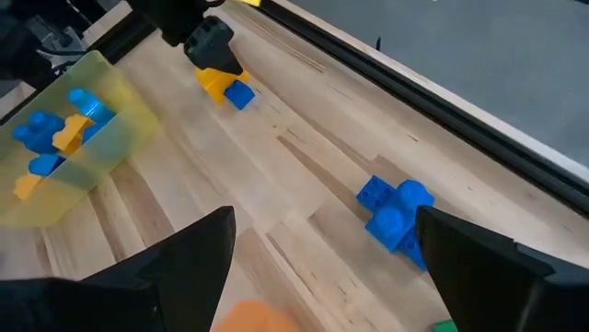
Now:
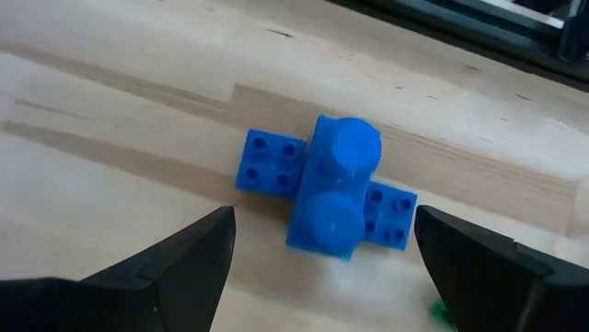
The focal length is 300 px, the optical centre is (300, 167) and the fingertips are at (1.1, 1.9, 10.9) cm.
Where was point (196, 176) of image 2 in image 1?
[340, 187]
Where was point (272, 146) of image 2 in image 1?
[380, 186]
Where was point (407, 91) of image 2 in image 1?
[474, 193]
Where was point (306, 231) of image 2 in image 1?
[374, 219]
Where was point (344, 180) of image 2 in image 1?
[402, 207]
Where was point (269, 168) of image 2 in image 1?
[374, 195]
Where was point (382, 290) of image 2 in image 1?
[407, 292]
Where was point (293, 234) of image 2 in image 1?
[368, 224]
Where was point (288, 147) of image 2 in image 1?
[387, 189]
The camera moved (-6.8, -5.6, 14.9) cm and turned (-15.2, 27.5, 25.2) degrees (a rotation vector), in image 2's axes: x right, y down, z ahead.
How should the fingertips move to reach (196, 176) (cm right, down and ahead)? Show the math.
Same point in image 1: (340, 187)
Lens distortion: small
With the camera's turn undone = (340, 187) rotated by (15.2, -27.5, -25.2) degrees = (181, 120)
Parallax in y = 120 - 176 = -56 px
Pixels from centre = 120 - 167 = -47 px
Depth = (focal length × move down - pixels from centre × move ahead) / parallax = (300 × (-5.6) - (-47) × 14.9) / (-56) = (-1680 - (-700.3)) / (-56) = -979.7 / (-56) = 17.5 cm
Right of the camera = (x - centre x) × depth / focal length = (196 - 300) × 17.5 / 300 = -6.1 cm
Down from the camera = (y - centre y) × depth / focal length = (176 - 167) × 17.5 / 300 = 0.5 cm
Offset = (right, down, depth) - fingertips = (-6.1, 0.5, 17.5) - (1.1, 1.9, 10.9) = (-7.2, -1.4, 6.6) cm
Would the fingertips close on that exact spot? no
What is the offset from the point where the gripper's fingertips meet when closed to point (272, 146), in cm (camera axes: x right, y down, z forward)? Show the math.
Same point in image 1: (380, 186)
Lens distortion: small
With the camera's turn undone = (380, 186) rotated by (15.2, -27.5, -25.2) degrees = (219, 102)
Parallax in x = 219 - 272 = -53 px
Pixels from centre = 219 - 300 = -81 px
Depth = (focal length × move right - pixels from centre × move ahead) / parallax = (300 × (-6.8) - (-81) × 14.9) / (-53) = (-2040 - (-1206.9)) / (-53) = -833.1 / (-53) = 15.7 cm
Right of the camera = (x - centre x) × depth / focal length = (272 - 300) × 15.7 / 300 = -1.5 cm
Down from the camera = (y - centre y) × depth / focal length = (146 - 167) × 15.7 / 300 = -1.1 cm
Offset = (right, down, depth) - fingertips = (-1.5, -1.1, 15.7) - (1.1, 1.9, 10.9) = (-2.6, -3.0, 4.8) cm
Would the fingertips close on that exact spot? no
